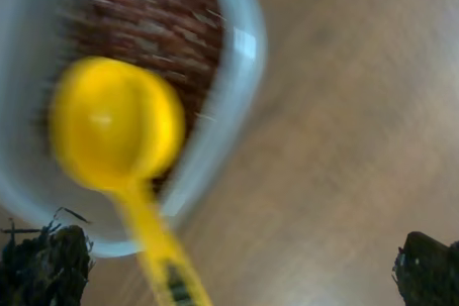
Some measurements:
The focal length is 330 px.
To reach the container located at (17, 173), the hand has to go left.
Measured from the fingertips, the yellow scoop located at (115, 116) is 11 cm away.
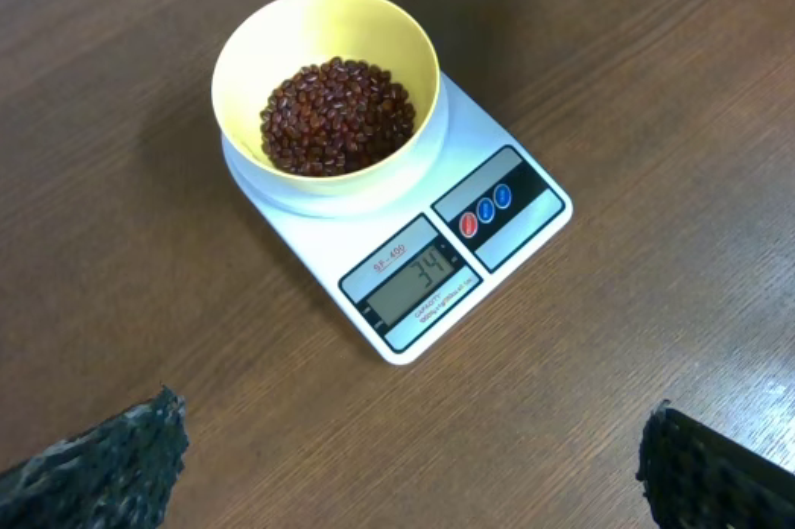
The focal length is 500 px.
To reach the red button located at (468, 219), the hand has to go right.
Measured from the fingertips, the scale located at (421, 242) is 21 cm away.
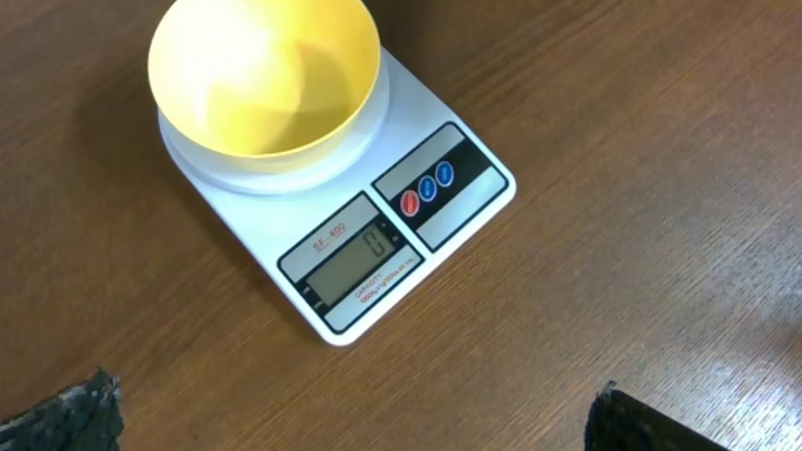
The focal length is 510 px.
To reach the red button located at (410, 197), the hand has to go right.
Measured from the fingertips, the scale located at (348, 225) is 20 cm away.
